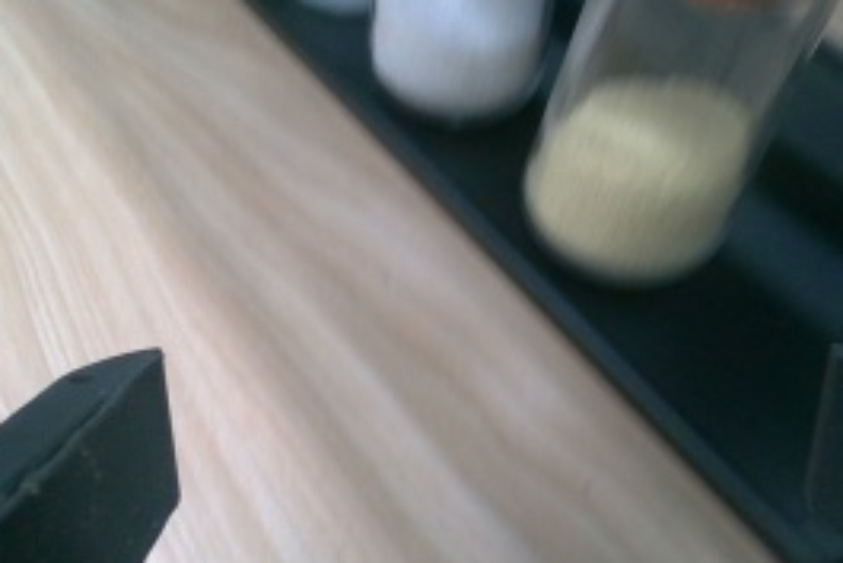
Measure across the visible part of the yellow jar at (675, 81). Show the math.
True span ≈ 5.5 cm
Opposite edges: (577, 30), (769, 130)
Apparent span = sqrt((769 - 577)^2 + (130 - 30)^2) = 216 px
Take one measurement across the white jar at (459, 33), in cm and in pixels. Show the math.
True span ≈ 6.0 cm
Opposite edges: (370, 33), (545, 33)
Apparent span = 545 - 370 = 175 px
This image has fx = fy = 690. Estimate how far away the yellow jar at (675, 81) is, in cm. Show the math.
Depth = focal length * true span / apparent span = 690 * 5.5 / 216 = 17.6 cm
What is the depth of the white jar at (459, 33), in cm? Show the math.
Depth = focal length * true span / apparent span = 690 * 6.0 / 175 = 23.7 cm
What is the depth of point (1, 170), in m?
0.242
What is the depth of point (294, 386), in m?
0.202
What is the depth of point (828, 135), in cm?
26.6
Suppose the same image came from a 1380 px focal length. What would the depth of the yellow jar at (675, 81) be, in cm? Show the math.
Depth = focal length * true span / apparent span = 1380 * 5.5 / 216 = 35.1 cm
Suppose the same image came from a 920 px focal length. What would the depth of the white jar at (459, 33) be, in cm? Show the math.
Depth = focal length * true span / apparent span = 920 * 6.0 / 175 = 31.5 cm
